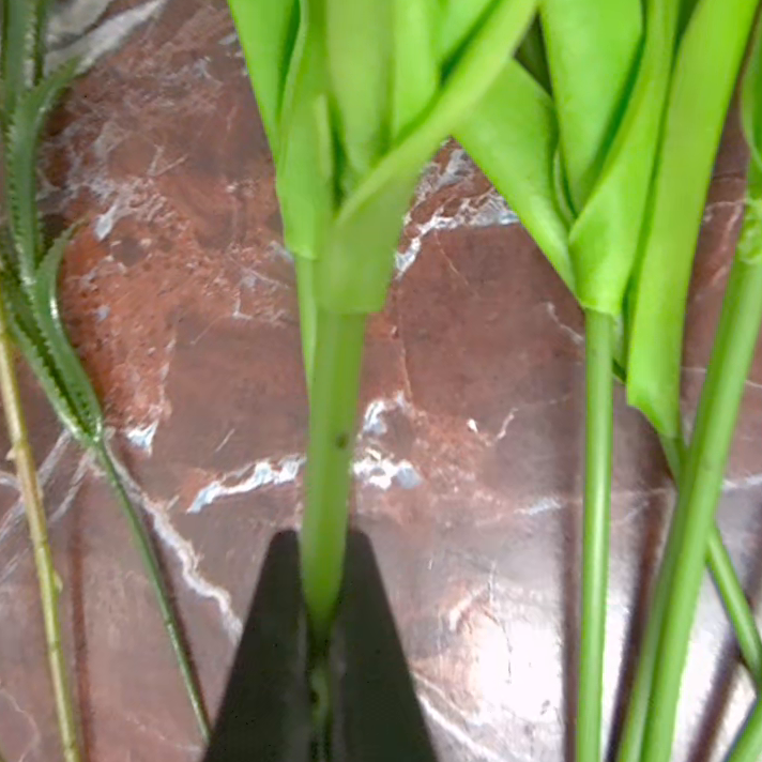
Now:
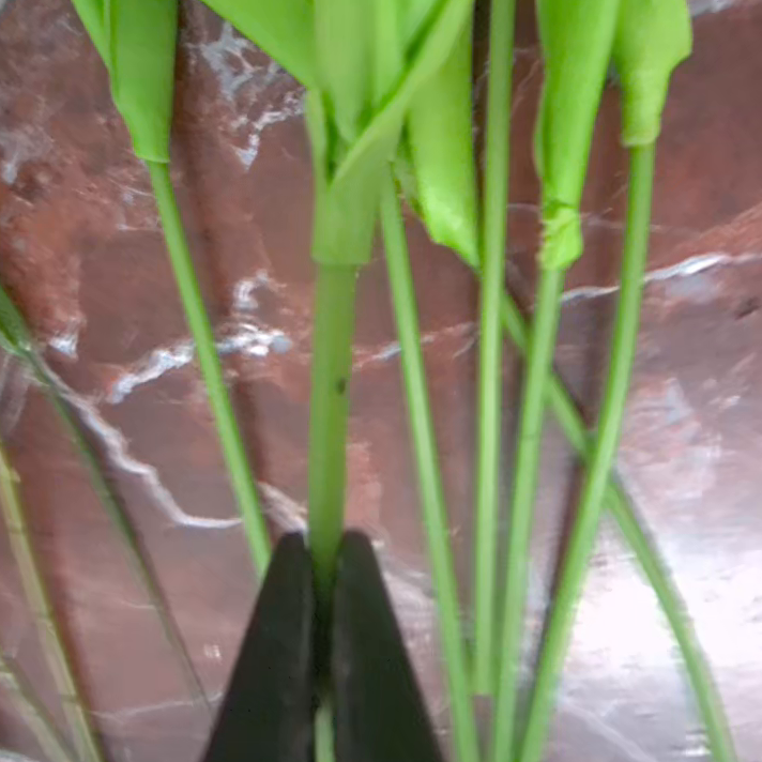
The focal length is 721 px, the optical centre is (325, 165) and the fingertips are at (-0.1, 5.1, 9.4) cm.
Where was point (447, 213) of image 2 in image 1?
[646, 374]
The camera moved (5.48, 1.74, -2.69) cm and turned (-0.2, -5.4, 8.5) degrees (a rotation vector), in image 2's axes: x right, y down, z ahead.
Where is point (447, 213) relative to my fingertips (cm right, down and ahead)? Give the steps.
Same point in image 1: (646, 374)
Lens distortion: small
Without the rotation = (646, 374) rotated by (0.2, 5.4, -8.5) degrees = (760, 324)
Parallax in x = 760 − 447 = 313 px
Pixels from centre = 760 − 325 = 435 px
Depth = (focal length × move right − pixels from centre × move ahead) ÷ parallax = (721 × 5.48 − 435 × (-2.69)) ÷ 313 = (3951.08 − (-1170.15)) ÷ 313 = 5121.23 ÷ 313 = 16.4 cm
Right of the camera = (x − centre x) × depth ÷ focal length = (447 − 325) × 16.4 ÷ 721 = 2.8 cm
Down from the camera = (y − centre y) × depth ÷ focal length = (213 − 165) × 16.4 ÷ 721 = 1.1 cm
From the fingertips = (right, down, depth) − fingertips = (2.8, 1.1, 16.4) − (-0.1, 5.1, 9.4) = (2.9, -4.0, 7.0) cm
Between the fingers? no
